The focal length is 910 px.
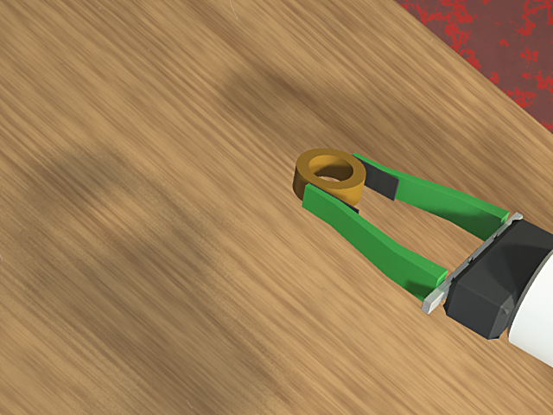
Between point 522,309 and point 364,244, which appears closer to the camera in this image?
point 522,309

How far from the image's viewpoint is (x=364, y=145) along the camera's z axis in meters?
0.855

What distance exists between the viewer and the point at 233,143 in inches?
32.84

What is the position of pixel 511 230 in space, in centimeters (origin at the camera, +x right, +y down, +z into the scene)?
(15.5, 1.5, 60.1)

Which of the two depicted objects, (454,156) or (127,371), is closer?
(127,371)

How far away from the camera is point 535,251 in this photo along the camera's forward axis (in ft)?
1.925

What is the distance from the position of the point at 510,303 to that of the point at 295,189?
174 mm

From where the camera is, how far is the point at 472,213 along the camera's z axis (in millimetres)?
628

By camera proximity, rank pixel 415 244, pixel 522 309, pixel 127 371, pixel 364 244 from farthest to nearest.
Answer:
pixel 415 244 → pixel 127 371 → pixel 364 244 → pixel 522 309

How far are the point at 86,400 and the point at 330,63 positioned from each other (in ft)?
1.251

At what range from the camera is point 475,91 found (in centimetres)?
88.8

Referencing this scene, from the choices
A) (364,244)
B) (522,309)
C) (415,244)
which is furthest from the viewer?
(415,244)

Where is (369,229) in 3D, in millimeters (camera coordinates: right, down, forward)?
(60, 14, 590)

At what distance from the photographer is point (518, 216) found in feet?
2.076

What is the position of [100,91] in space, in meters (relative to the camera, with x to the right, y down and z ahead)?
(-0.159, -0.105, 0.825)

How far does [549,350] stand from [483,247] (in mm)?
85

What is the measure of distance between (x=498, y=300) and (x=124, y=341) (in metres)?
0.355

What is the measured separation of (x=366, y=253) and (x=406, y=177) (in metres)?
0.077

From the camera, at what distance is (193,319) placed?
2.591ft

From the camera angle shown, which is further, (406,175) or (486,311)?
(406,175)

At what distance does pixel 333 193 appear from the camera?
0.624 m

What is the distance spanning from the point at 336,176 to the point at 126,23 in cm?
29.7

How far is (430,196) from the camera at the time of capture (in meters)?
0.640
